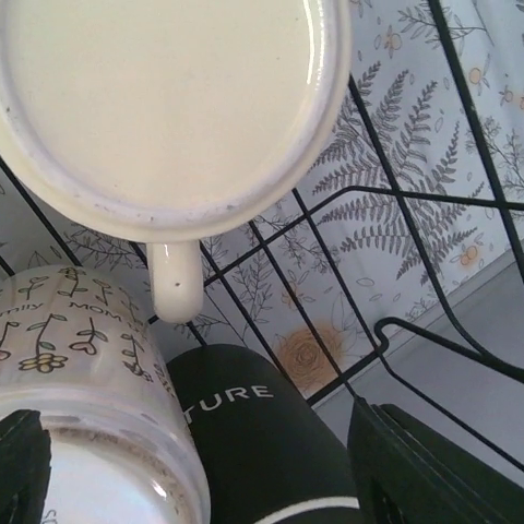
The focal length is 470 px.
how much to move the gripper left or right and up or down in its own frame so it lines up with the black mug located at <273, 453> right: 2.2 centimeters, down: 5.5 centimeters
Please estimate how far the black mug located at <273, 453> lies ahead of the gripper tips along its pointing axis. 4.6 centimeters
